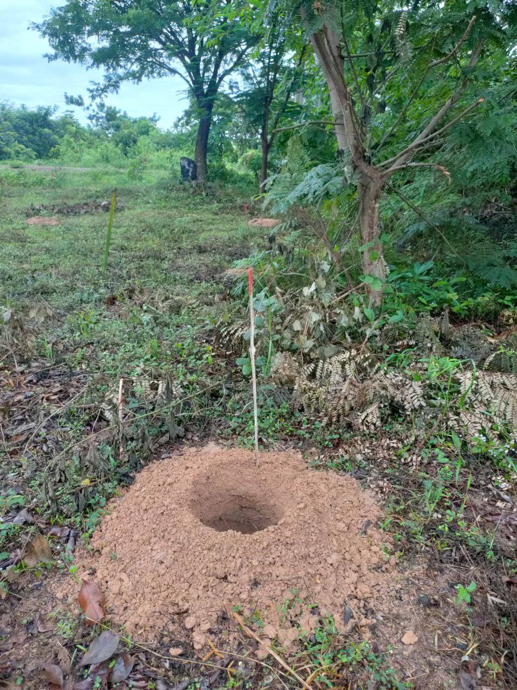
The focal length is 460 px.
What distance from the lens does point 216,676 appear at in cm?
165

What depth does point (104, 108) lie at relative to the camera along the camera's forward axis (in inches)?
959

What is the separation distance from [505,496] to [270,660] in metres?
1.44

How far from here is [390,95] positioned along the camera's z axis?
430 centimetres

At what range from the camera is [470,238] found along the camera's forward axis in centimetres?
379

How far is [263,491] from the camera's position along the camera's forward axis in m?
2.49

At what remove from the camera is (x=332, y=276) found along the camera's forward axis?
12.1ft

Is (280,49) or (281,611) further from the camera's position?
(280,49)

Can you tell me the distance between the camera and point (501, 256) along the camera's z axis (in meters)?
3.67

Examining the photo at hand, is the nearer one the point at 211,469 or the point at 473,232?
the point at 211,469

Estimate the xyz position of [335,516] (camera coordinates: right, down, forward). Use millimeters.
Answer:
(378, 841, 2275)

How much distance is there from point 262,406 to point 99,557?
141cm

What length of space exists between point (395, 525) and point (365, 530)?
0.15 m

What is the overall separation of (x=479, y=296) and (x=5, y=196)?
11.8m

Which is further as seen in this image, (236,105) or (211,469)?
(236,105)

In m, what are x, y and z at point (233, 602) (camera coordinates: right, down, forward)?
(-0.10, 1.04, 1.87)

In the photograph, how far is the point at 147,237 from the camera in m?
7.75

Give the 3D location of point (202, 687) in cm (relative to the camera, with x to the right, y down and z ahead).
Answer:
(-20, 120, 163)

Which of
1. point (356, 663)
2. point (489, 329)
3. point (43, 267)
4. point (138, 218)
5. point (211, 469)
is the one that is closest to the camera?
point (356, 663)

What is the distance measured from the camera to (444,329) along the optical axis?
10.7ft

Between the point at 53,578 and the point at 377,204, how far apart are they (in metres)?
3.00

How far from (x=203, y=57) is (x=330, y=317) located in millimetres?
12076

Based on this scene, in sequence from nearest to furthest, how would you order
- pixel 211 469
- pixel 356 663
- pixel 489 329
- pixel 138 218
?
pixel 356 663 < pixel 211 469 < pixel 489 329 < pixel 138 218
